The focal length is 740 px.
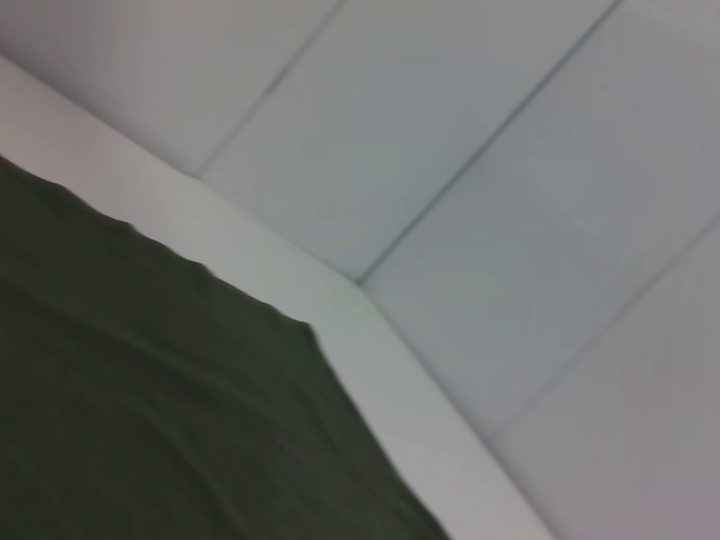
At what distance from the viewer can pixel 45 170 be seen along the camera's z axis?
2.098 ft

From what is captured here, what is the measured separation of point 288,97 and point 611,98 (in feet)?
1.589

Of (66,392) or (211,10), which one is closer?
(66,392)

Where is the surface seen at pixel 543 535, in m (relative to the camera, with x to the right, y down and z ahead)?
(0.214, 0.311, 0.867)

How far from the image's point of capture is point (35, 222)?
0.537m

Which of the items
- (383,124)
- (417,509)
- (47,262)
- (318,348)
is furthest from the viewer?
(383,124)

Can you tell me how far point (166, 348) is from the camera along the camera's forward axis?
52.3 centimetres

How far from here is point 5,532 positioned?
287 millimetres

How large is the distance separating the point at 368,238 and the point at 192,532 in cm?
88.6

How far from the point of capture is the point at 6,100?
71.9 centimetres

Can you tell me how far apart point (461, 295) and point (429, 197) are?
0.191m

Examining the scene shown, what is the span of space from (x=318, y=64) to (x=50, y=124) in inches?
15.28

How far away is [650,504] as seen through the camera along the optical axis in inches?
34.34

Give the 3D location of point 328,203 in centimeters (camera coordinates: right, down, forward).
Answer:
(-4.9, -10.4, 115.3)

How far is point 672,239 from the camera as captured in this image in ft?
3.224

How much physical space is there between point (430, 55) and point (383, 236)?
30.7 cm

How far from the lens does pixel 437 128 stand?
1.169 meters

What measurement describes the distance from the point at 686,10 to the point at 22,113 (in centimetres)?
91.3

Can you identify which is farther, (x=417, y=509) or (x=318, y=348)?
(x=318, y=348)

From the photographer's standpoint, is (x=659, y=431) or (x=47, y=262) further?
(x=659, y=431)

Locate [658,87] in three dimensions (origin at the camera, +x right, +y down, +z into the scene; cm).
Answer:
(42.7, -26.1, 107.8)

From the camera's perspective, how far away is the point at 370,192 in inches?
46.48

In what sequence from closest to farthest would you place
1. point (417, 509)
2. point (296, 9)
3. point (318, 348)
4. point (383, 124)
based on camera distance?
point (417, 509)
point (318, 348)
point (296, 9)
point (383, 124)
